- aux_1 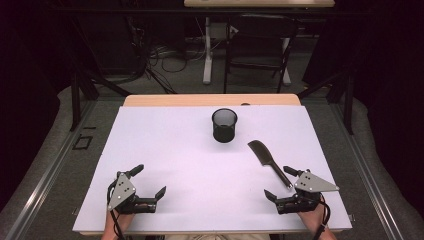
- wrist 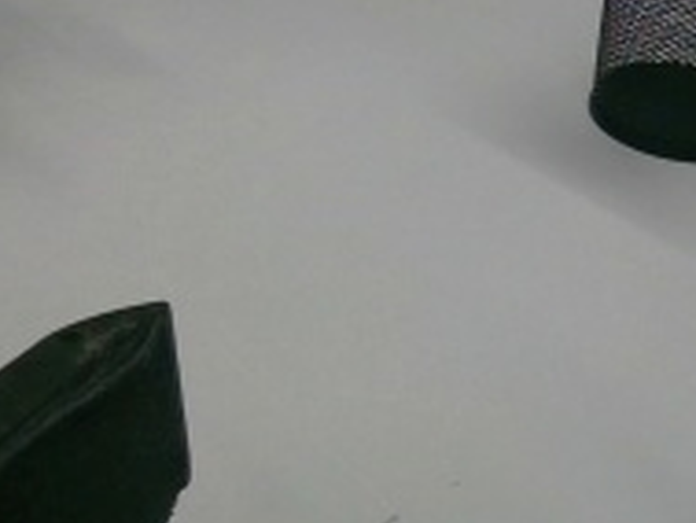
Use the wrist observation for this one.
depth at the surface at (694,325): 9.2 inches.
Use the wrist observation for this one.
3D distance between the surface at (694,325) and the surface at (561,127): 5.1 inches.
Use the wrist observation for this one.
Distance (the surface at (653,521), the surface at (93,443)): 6.0 inches.
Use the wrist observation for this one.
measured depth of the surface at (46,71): 15.5 inches.
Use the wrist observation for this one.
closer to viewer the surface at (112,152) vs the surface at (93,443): The surface at (93,443).
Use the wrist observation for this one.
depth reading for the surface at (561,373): 8.8 inches.
